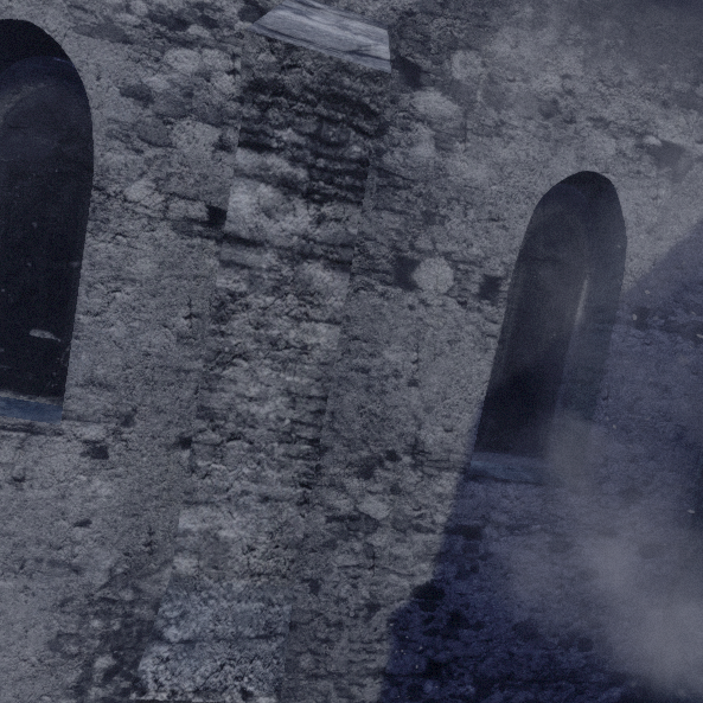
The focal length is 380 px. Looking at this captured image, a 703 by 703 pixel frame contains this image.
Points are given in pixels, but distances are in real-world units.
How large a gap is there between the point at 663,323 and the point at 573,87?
2159 millimetres

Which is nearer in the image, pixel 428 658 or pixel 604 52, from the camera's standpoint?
pixel 604 52

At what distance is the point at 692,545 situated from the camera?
346cm

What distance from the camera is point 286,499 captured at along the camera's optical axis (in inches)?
76.1

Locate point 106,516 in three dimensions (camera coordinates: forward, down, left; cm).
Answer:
(295, 125, 186)

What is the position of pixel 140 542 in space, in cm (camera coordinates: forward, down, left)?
(300, 147, 163)

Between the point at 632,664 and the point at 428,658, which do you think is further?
the point at 632,664

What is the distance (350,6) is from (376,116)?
1.69m

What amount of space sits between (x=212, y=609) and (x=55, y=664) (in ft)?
7.67

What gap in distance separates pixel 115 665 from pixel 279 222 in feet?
12.0

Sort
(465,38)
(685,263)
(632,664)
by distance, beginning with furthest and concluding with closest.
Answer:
(632,664) > (685,263) > (465,38)

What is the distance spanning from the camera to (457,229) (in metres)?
3.02

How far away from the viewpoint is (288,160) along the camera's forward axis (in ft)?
6.02

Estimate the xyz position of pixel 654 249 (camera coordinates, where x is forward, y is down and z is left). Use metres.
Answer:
(3.23, -0.89, -2.66)

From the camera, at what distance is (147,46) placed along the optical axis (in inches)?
105

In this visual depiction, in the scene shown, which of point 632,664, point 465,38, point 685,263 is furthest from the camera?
point 632,664

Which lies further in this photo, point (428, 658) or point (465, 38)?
point (428, 658)

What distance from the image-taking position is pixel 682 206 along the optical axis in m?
3.22

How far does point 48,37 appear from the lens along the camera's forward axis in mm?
2688

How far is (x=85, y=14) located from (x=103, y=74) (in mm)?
381

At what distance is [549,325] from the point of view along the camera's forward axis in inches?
140

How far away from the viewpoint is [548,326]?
3.56 meters

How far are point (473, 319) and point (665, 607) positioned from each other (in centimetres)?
345
